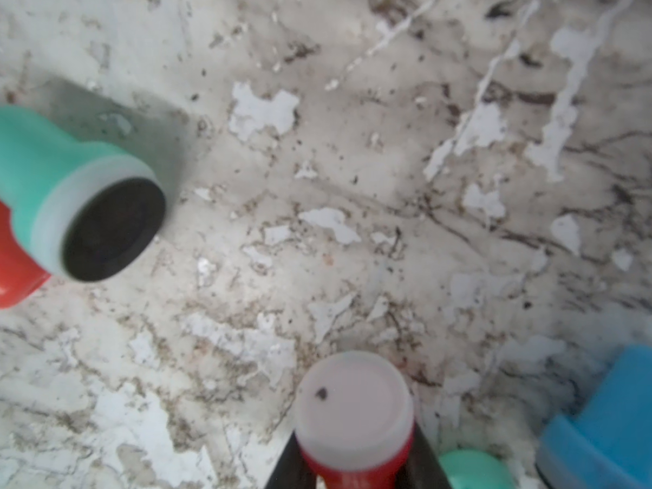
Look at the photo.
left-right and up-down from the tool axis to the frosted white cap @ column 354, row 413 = Right by 0.1 centimeters, then up by 2.4 centimeters
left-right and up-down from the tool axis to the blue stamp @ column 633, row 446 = Right by 5.8 centimeters, then up by 2.0 centimeters
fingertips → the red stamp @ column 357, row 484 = 2.1 centimeters
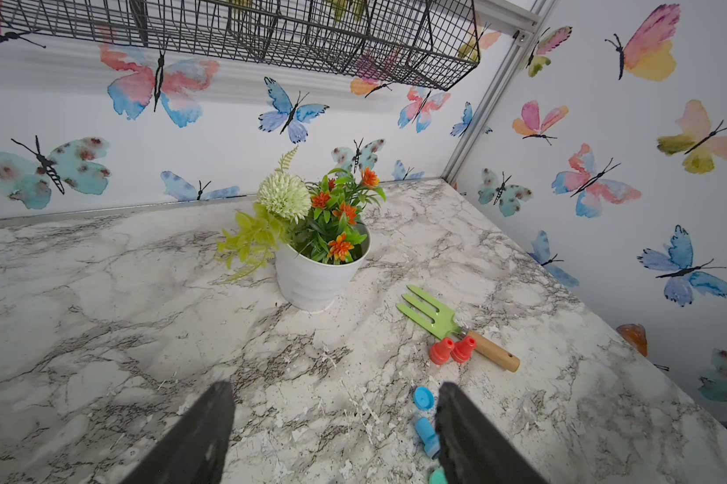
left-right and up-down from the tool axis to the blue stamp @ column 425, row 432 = Right by 11.1 centimeters, then down by 27.1 centimeters
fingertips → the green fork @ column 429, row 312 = 43.1 centimeters
